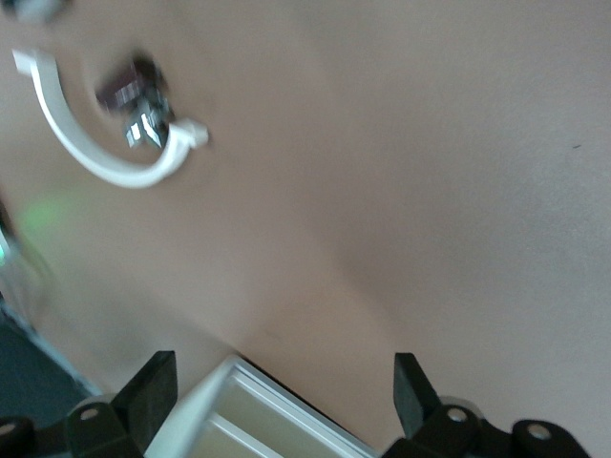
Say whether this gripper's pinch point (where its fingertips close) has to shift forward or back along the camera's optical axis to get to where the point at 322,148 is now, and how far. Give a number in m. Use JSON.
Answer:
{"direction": "forward", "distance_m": 0.161}

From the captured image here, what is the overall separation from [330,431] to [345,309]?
240mm

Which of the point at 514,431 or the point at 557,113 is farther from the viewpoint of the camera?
the point at 557,113

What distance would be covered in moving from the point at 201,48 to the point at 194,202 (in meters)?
0.159

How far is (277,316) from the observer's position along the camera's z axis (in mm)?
464

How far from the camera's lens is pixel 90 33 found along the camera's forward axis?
1.092 feet

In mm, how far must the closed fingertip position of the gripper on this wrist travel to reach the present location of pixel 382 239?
217

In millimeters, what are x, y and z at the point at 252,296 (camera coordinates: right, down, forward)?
(-69, 78, 457)

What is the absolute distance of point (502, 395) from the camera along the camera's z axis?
1.382 ft

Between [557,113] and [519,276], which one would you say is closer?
[557,113]

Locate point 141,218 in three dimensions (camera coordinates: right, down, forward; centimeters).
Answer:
(-20.0, -1.7, 44.3)

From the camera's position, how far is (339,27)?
27.1 cm

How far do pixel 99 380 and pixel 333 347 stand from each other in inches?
20.94

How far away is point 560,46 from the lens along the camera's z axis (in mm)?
238

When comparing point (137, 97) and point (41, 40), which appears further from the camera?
point (41, 40)

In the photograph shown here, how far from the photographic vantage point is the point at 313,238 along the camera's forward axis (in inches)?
15.02

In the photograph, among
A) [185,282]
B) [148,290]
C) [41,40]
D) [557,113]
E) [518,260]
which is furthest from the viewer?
[148,290]

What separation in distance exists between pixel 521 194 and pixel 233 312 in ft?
1.172

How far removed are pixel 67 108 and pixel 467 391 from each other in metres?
0.549

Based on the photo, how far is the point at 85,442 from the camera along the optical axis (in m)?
0.091

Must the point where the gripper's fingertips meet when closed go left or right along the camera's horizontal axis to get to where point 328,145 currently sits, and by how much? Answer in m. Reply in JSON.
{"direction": "right", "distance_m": 0.028}

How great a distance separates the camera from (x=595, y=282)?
31.7 cm

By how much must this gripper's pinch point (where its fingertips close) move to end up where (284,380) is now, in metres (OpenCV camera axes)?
(-0.025, 0.152, 0.373)

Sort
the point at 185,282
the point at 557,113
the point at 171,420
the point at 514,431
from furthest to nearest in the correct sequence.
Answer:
the point at 171,420, the point at 185,282, the point at 557,113, the point at 514,431

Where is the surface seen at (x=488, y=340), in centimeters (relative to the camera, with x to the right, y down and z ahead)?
(18.8, 11.2, 38.5)

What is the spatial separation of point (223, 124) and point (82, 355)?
1.935 feet

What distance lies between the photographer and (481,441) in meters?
0.098
